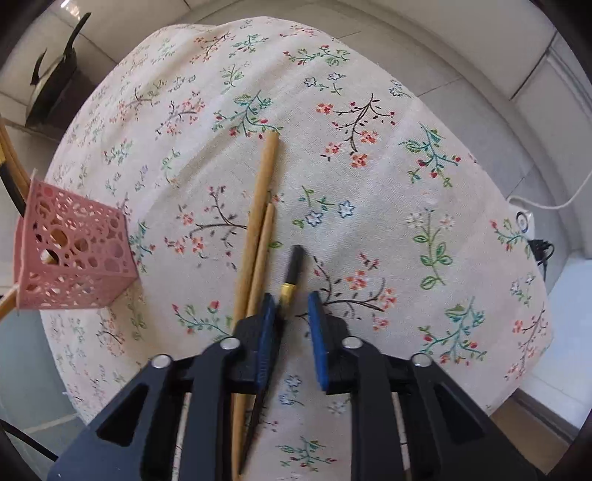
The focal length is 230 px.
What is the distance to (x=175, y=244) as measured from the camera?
14.4 centimetres

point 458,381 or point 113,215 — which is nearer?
point 458,381

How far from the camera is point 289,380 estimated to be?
12.0 centimetres

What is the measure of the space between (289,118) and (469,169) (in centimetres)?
12.4

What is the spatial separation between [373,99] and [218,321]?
0.584 ft

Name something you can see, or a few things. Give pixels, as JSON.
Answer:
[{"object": "gold band", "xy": [286, 293]}, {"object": "holder", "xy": [74, 255]}, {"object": "power strip", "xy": [524, 222]}]

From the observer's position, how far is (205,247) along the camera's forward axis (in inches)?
5.46

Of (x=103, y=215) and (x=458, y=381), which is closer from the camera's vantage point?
(x=458, y=381)

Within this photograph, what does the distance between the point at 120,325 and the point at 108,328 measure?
24 millimetres

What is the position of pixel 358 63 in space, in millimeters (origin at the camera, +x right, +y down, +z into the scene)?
(52, -141, 130)

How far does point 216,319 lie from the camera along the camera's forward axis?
0.132 m

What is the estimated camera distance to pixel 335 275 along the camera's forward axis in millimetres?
122

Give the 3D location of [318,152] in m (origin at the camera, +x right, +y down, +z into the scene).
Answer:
(0.016, -0.056, 0.130)

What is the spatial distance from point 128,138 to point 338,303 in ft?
0.805

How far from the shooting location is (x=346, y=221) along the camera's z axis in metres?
0.123

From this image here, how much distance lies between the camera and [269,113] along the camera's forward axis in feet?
0.457

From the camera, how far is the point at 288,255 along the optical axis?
127 mm
